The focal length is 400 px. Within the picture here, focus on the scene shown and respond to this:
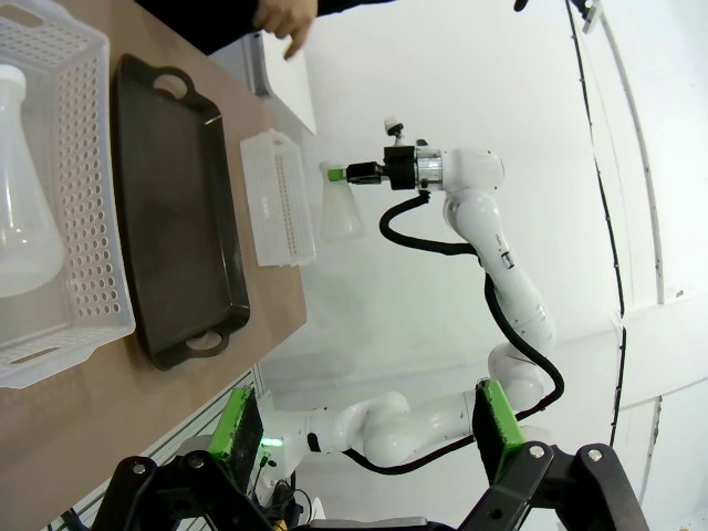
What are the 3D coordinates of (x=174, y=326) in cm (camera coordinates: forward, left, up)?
(48.2, 23.2, -7.2)

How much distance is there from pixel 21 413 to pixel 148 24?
0.546 metres

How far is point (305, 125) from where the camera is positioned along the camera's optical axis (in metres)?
1.391

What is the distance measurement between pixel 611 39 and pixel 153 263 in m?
2.099

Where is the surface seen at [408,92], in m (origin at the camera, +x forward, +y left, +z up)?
(1.581, -0.234, 0.758)

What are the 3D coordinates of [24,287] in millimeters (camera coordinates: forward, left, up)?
(205, 221, -11)

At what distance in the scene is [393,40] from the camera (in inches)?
60.48

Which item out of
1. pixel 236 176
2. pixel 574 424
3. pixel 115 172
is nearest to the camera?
pixel 115 172

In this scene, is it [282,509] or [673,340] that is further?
[673,340]

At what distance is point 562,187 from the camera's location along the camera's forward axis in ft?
5.157

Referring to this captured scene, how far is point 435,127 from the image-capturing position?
1.604 m

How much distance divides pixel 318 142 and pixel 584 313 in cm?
143.6

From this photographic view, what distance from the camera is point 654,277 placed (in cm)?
157.7

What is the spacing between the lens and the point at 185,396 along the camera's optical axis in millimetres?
481

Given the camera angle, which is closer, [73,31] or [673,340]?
[73,31]

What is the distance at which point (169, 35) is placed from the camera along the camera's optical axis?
531 millimetres

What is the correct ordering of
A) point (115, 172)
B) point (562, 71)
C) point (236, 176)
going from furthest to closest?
point (562, 71), point (236, 176), point (115, 172)

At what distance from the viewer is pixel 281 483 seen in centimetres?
103.5

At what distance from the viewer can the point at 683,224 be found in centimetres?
150.6

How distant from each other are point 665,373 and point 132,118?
2.380m

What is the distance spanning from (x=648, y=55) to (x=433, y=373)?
198.1cm

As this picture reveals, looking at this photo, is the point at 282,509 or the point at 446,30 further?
the point at 446,30

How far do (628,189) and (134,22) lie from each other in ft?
6.357
